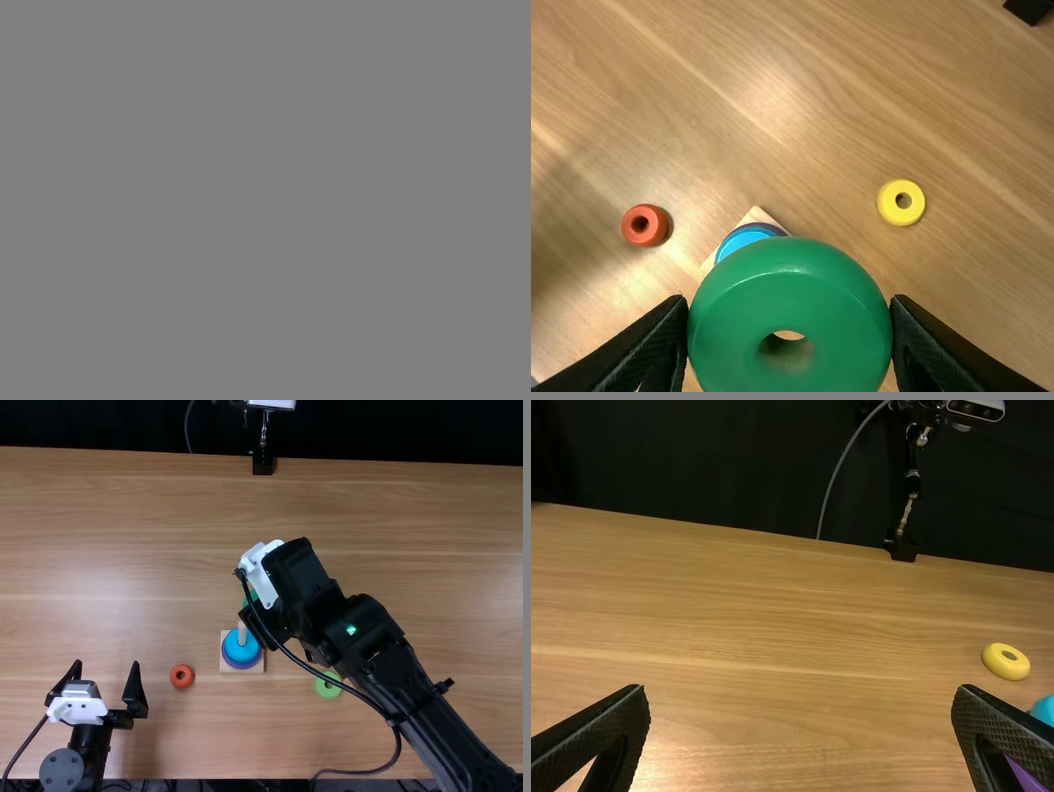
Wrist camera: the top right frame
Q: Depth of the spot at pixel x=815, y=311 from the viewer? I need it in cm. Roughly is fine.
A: The spot at pixel x=815, y=311 sits about 8 cm away.
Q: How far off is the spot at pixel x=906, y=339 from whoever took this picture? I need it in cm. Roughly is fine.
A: 8 cm or so.
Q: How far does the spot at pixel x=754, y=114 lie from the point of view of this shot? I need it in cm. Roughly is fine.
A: It's roughly 35 cm from the lens.
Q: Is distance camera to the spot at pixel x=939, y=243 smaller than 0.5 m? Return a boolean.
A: true
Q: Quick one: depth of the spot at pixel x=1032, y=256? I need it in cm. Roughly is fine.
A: 33 cm from the camera.
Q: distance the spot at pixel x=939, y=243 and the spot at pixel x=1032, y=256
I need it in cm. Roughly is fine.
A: Estimated: 10 cm.
